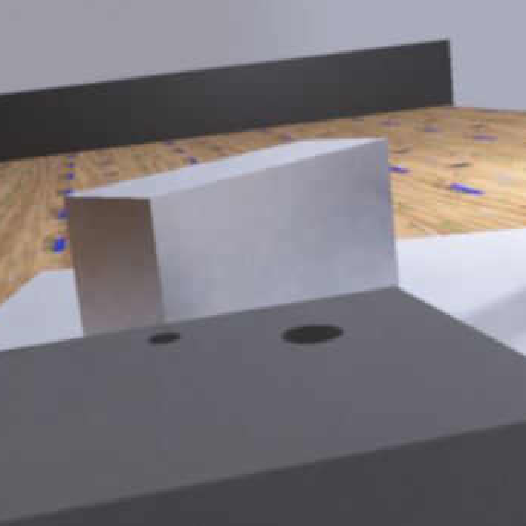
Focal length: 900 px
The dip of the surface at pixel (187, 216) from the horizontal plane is 90°.
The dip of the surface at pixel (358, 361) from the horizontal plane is 0°.
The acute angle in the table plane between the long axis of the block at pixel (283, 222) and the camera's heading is 41°.
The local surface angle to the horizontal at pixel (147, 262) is 90°.
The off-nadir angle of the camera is 77°.
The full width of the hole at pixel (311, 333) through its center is 0.02 meters.
